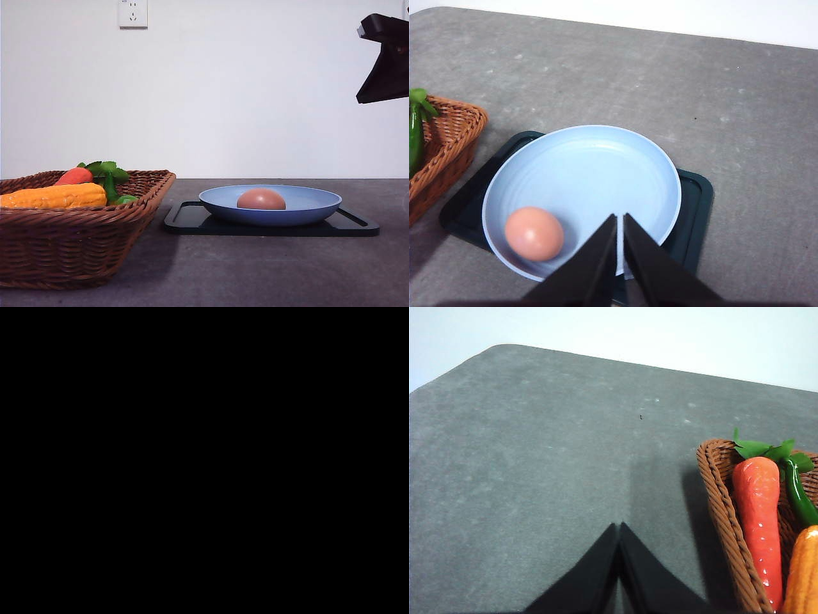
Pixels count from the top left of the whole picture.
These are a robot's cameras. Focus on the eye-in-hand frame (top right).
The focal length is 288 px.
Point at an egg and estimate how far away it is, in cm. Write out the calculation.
Location: (533, 233)
Edges: (513, 213), (556, 255)
Span in pixels = √((556 − 513)² + (255 − 213)²) = 60 px
Actual span ≈ 5.4 cm
Depth = focal length × actual span ÷ span in pixels = 288 × 5.4 ÷ 60 = 25.9 cm
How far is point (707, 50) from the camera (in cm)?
57.6
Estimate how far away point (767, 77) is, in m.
0.497
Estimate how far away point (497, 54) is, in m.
0.598
